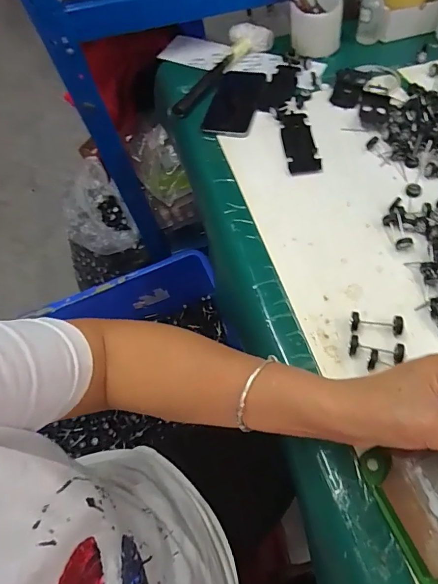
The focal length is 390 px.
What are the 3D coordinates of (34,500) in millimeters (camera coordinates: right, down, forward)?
(-98, 113, 238)

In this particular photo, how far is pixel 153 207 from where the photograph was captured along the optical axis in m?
1.042

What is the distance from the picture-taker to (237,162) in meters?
0.548

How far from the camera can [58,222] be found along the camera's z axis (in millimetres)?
1679

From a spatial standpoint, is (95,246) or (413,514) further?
(95,246)

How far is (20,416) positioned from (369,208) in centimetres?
41.7

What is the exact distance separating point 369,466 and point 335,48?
67.9 cm

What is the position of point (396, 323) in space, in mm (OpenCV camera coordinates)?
(185, 31, 378)

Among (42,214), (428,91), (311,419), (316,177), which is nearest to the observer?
(311,419)

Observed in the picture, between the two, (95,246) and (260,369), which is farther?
(95,246)

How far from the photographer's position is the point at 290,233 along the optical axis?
469 millimetres

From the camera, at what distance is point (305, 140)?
53.9 centimetres

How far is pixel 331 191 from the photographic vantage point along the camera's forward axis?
493 mm

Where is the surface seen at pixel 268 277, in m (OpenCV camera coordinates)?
(0.061, -0.019, 0.445)

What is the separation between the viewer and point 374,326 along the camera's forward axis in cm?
38.7

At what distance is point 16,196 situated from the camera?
1.806 m

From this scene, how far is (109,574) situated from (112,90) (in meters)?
0.952

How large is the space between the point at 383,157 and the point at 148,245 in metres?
0.855

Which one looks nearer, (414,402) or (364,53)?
(414,402)

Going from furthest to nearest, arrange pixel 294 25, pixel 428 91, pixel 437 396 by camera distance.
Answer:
1. pixel 294 25
2. pixel 428 91
3. pixel 437 396

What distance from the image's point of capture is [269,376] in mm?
297

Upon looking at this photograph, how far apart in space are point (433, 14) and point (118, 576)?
0.895 metres

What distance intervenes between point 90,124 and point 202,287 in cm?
43.1
